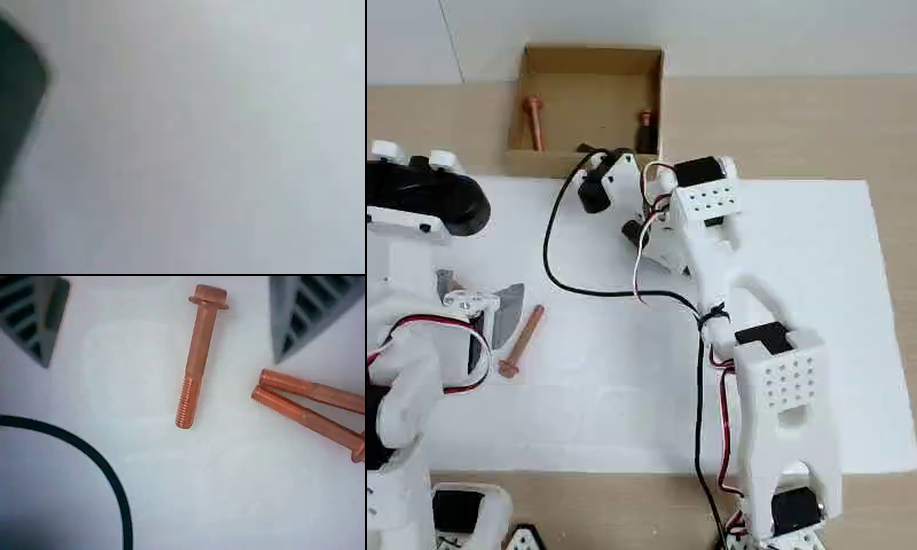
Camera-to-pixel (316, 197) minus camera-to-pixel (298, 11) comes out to 0.03 metres.
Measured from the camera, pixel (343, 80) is 0.14 metres away.
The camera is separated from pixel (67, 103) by 0.14 metres.
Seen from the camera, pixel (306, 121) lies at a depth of 0.15 metres.
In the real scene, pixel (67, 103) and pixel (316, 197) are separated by 0.07 metres, point to point.
